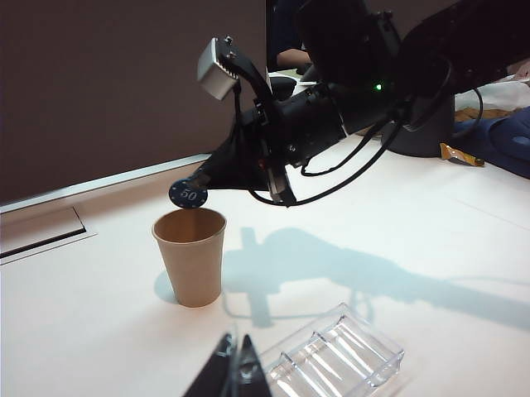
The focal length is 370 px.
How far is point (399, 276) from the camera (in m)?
0.457
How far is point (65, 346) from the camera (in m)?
0.371
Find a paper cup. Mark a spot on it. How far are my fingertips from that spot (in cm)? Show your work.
Where the fingertips would meet: pixel (235, 350), depth ≈ 9.5 cm
Paper cup: pixel (191, 255), depth ≈ 37.3 cm
Ahead = object depth - fingertip depth = 37.3 - 9.5 = 27.8 cm
Right of the fingertips ≈ -7.1 cm
Down from the fingertips ≈ 1.8 cm
Straight-line distance = √(ahead² + right² + down²) = √(27.8² + (-7.1)² + 1.8²) = 28.7 cm
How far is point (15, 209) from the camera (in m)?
0.612
